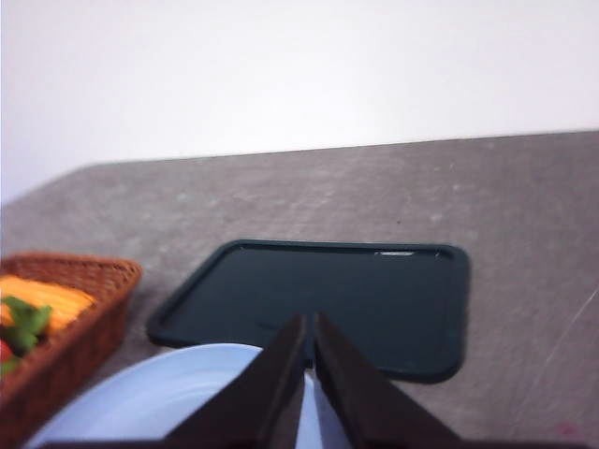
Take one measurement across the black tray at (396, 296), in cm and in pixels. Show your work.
Physical size ≈ 26.1 cm
Edge pixels: (172, 296), (464, 315)
Size in the image = √((464 - 172)² + (315 - 296)²) = 293 px
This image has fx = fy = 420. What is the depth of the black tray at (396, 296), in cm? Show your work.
Distance = focal length · physical size / size in the image = 420 · 26.1 / 293 = 37.4 cm
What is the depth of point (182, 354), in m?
0.32
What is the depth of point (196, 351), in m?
0.32
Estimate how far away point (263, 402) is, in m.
0.07
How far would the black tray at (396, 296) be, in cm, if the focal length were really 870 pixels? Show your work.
Distance = focal length · physical size / size in the image = 870 · 26.1 / 293 = 77.5 cm
